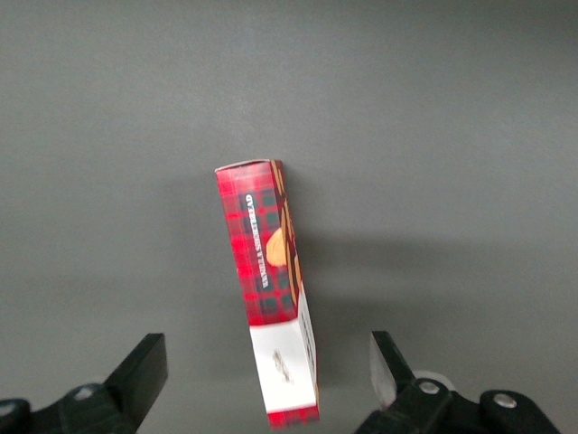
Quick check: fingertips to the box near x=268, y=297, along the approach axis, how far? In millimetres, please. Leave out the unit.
101

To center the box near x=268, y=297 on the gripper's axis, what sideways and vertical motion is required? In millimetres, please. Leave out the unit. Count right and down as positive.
-5, 23

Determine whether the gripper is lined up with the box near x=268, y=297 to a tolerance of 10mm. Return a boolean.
false

